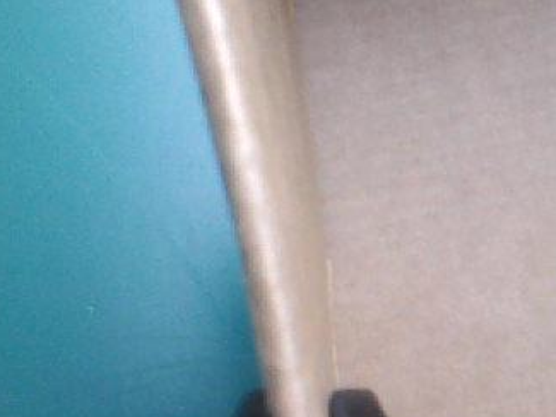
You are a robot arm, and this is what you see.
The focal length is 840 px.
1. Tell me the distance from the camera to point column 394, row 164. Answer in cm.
17.7 centimetres
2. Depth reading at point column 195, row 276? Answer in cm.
28.6 centimetres
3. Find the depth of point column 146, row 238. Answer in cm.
28.7 centimetres
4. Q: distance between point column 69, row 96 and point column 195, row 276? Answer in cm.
7.6 centimetres
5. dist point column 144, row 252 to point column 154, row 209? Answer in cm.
1.5 centimetres
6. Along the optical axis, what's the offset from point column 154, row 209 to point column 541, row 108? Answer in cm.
-11.1 centimetres
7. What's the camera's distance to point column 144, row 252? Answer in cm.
28.7 centimetres
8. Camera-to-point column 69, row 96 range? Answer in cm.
29.6 centimetres
